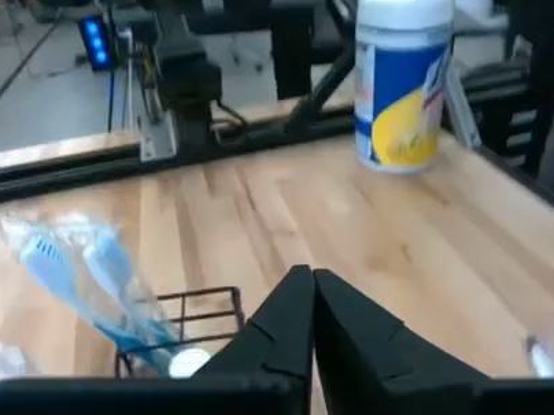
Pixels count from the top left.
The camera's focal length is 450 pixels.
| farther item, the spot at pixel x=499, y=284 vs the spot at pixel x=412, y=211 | spot at pixel x=412, y=211 |
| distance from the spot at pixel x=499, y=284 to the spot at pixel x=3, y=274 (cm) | 51 |
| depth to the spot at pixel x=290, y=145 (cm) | 68 |
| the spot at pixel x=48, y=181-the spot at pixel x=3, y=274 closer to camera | spot at pixel x=3, y=274 |
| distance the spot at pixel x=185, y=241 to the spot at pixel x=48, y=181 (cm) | 24 |
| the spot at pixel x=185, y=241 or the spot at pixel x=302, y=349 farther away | spot at pixel x=185, y=241 |
